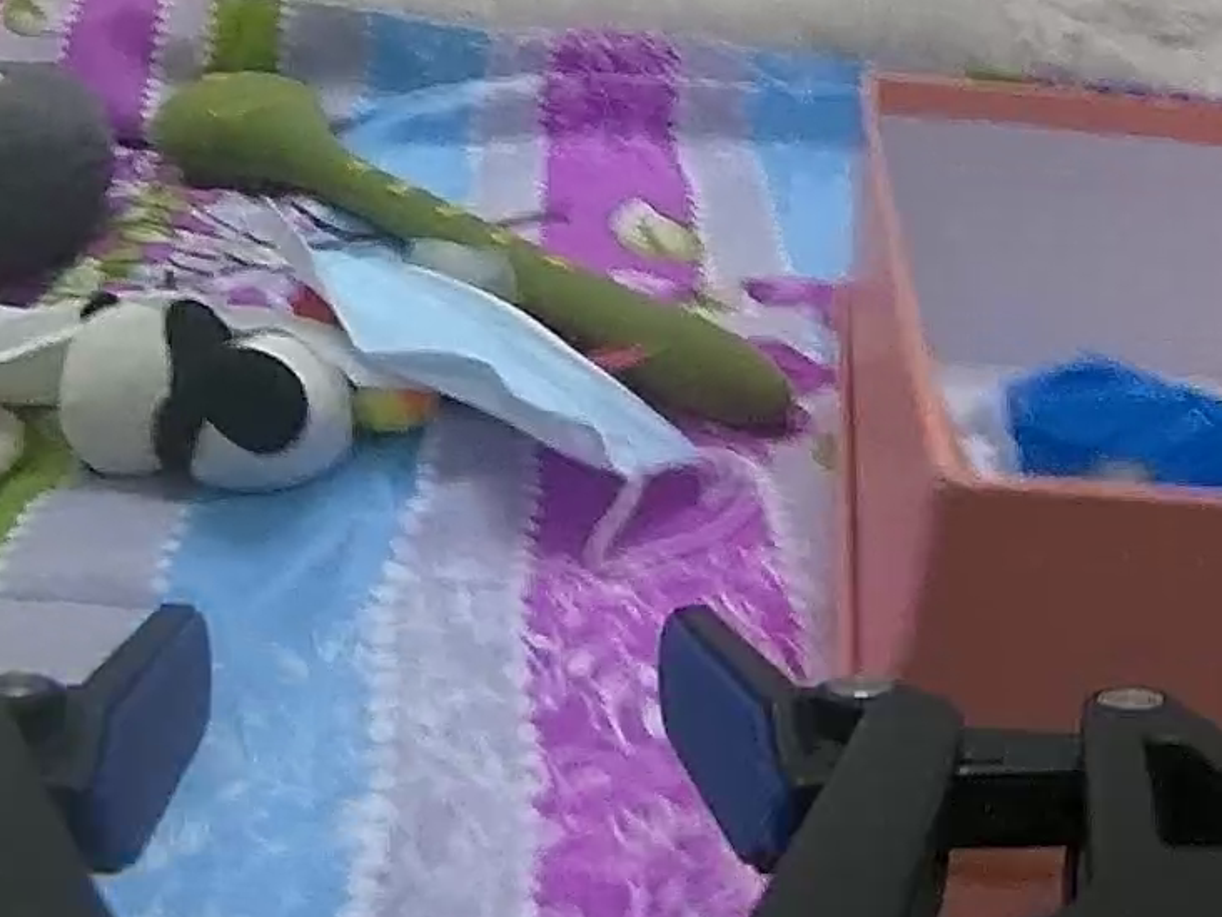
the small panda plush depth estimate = 40.9 cm.
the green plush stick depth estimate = 68.1 cm.
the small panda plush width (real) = 5.9 cm.
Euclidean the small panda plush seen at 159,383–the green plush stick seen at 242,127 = 30.3 cm.
